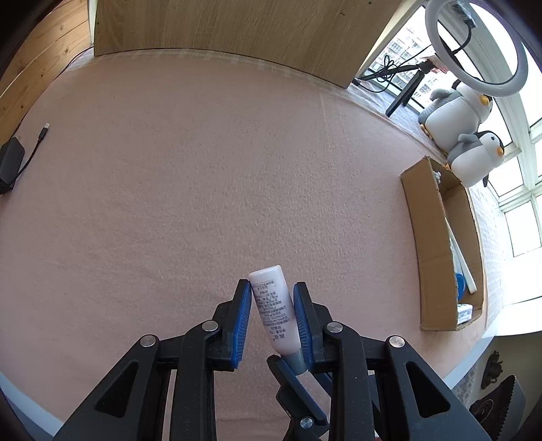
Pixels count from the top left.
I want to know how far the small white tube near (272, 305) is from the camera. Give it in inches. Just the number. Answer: 4.4
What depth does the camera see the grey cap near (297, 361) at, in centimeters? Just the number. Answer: 10.8
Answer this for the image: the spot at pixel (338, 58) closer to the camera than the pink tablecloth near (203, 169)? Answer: No
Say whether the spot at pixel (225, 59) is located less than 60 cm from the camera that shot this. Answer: Yes
